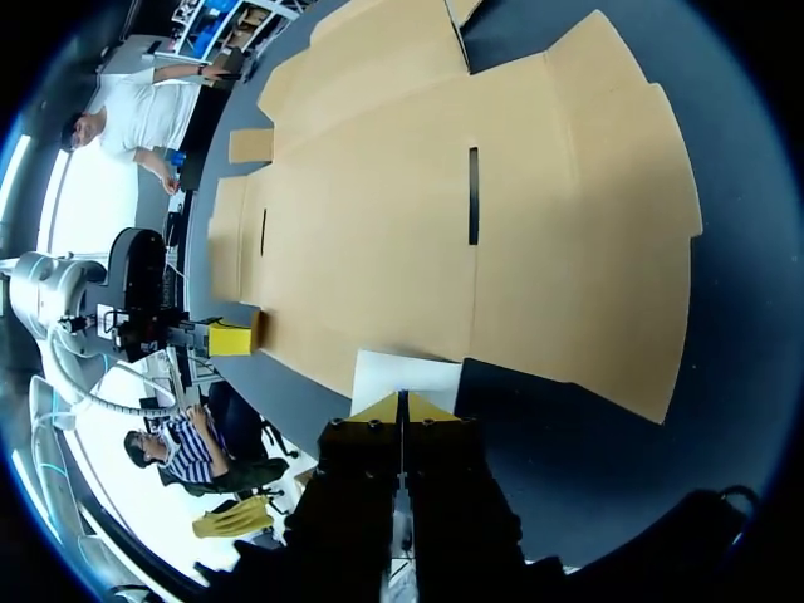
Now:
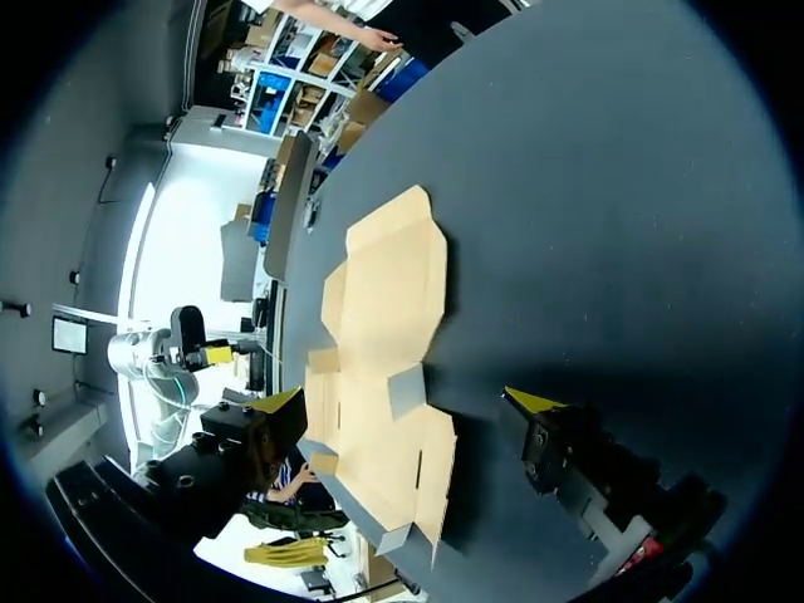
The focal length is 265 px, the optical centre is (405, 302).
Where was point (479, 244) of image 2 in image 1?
out of view
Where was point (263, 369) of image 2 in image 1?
[173, 296]
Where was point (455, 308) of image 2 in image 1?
[495, 0]
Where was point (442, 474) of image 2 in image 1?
[541, 156]
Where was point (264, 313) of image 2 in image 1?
[176, 229]
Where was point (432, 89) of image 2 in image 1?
out of view
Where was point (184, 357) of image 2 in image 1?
moved
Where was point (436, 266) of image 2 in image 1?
out of view
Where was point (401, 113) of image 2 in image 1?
out of view
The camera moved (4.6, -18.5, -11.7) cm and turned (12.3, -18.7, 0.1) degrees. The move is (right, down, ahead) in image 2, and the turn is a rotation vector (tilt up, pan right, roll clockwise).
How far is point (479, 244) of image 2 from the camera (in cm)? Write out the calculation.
Same point in image 1: out of view, so can't triangulate
Estimated depth ≈ 19.6 cm
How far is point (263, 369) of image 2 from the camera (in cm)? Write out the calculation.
Same point in image 1: (173, 296)
Lens distortion: too large to triangulate
Estimated depth ≈ 133.2 cm
